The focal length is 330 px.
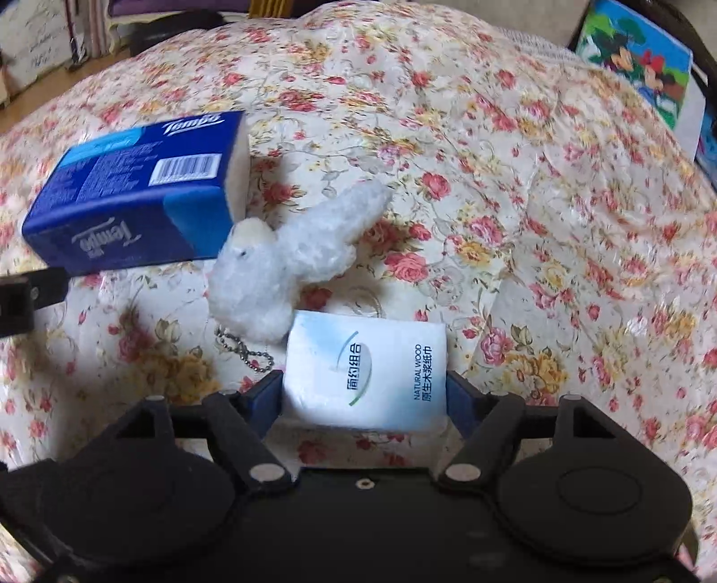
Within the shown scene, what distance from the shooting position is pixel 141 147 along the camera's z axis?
6.12 inches

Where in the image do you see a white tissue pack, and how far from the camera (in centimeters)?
[368, 372], 12.5 centimeters

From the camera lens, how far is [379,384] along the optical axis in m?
0.124

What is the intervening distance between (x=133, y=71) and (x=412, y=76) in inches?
16.07

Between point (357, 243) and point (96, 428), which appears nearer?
point (96, 428)

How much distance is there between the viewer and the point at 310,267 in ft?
0.472

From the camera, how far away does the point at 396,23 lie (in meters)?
0.328

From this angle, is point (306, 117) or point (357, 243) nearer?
point (357, 243)

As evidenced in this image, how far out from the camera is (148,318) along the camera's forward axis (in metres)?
0.163

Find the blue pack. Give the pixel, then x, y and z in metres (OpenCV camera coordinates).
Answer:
(135,193), at (-0.122, -0.053, 0.138)

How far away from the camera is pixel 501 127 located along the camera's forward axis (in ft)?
1.012

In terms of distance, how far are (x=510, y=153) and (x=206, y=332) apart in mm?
331

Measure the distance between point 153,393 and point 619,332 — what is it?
33.8 centimetres

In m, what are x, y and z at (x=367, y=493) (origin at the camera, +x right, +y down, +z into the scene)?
(0.000, 0.035, 0.052)

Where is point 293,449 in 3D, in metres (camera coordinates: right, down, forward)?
(-0.035, 0.073, 0.143)

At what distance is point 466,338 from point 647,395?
20.0 centimetres

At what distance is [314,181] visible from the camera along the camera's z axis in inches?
9.27

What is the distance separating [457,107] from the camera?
0.317 metres

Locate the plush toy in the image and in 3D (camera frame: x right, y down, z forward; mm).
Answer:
(287, 260), at (-35, -15, 140)

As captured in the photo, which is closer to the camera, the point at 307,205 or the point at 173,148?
the point at 173,148
